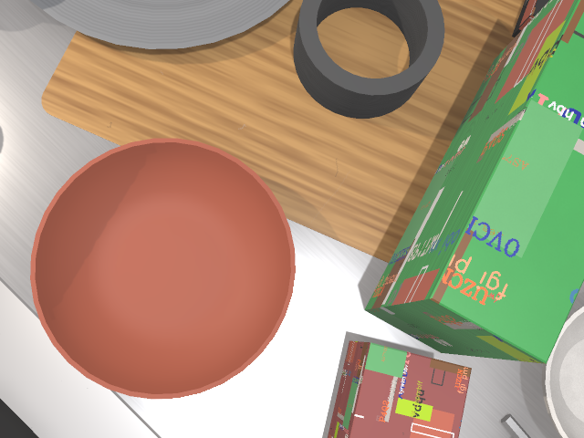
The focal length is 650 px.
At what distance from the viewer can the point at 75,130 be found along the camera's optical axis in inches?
17.98

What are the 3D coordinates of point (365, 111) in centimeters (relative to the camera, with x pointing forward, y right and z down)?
(46.0, 5.2, -7.6)

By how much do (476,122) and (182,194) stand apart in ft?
0.665

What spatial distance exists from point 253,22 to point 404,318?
0.766 ft

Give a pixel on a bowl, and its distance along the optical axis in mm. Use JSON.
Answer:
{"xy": [162, 268], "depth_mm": 441}

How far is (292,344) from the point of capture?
0.443 meters

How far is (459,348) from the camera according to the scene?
386mm

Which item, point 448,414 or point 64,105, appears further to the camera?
point 64,105

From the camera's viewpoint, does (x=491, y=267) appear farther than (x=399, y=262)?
No

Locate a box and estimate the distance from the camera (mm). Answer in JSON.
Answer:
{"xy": [502, 208], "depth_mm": 306}

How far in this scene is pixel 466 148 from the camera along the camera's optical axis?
405mm

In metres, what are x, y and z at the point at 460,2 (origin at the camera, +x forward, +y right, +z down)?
(0.497, 0.129, -0.166)

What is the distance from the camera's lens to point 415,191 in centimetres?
46.9

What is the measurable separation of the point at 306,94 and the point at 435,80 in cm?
9.8

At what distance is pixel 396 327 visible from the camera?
44.5 centimetres

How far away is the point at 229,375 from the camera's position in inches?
15.86

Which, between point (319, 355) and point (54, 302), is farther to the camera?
point (319, 355)

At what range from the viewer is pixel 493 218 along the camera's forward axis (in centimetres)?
30.4

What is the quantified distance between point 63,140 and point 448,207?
269mm
